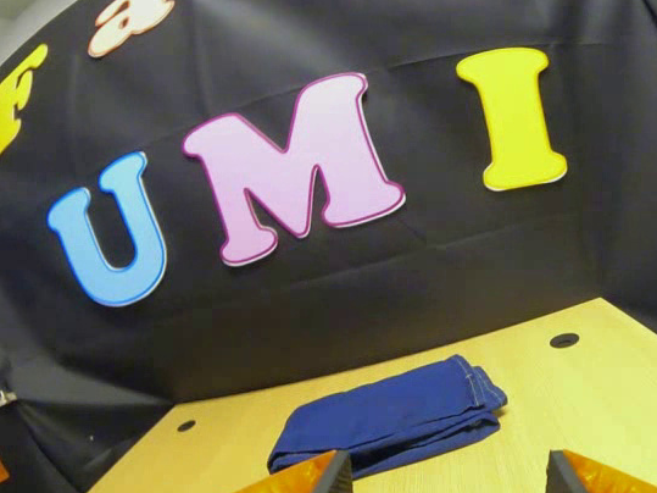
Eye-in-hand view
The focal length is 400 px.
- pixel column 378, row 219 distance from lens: 27.7 in
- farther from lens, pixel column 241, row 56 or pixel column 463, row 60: pixel column 241, row 56
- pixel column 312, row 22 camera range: 26.4 in
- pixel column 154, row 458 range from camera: 27.5 in
